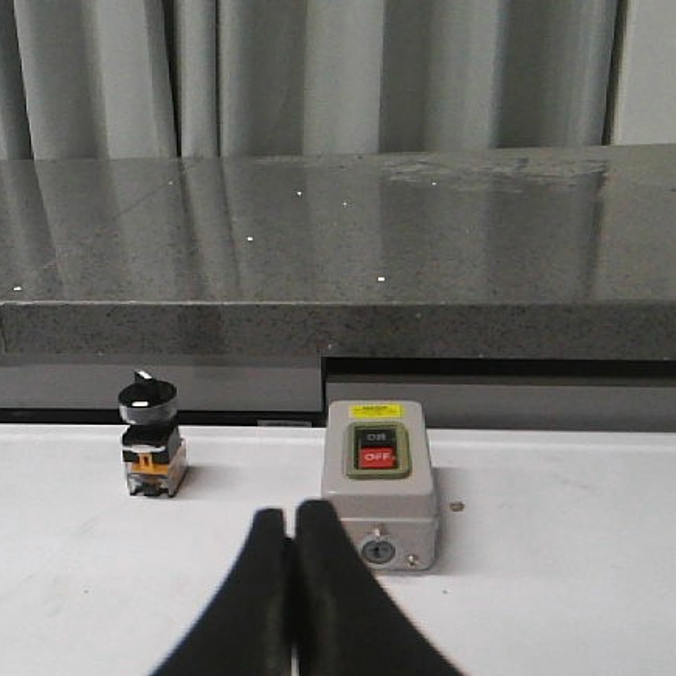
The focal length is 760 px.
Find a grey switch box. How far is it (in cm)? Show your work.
Position in the image: (379, 489)
Edge pixels: (321, 485), (433, 485)
Span in pixels = 433 - 321 = 112 px
Actual span ≈ 5.6 cm
Depth = focal length * actual span / span in pixels = 760 * 5.6 / 112 = 38.0 cm
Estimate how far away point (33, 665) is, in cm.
35.0
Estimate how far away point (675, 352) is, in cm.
47.9
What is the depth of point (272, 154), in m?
1.091
